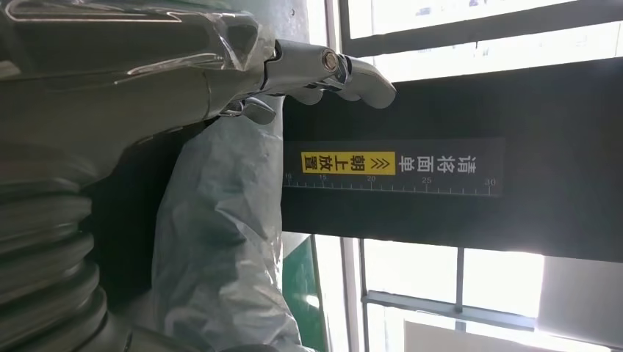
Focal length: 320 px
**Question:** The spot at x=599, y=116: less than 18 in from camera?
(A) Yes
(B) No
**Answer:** A

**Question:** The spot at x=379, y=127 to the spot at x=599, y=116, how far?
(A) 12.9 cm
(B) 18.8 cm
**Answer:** A

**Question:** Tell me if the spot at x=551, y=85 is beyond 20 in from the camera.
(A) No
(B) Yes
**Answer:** A

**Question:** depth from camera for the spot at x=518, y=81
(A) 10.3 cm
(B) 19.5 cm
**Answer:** B

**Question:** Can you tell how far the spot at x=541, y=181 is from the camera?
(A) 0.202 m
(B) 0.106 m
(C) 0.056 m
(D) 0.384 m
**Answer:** A

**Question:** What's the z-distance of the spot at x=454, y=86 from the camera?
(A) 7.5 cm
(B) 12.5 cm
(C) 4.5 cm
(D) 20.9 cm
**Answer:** D

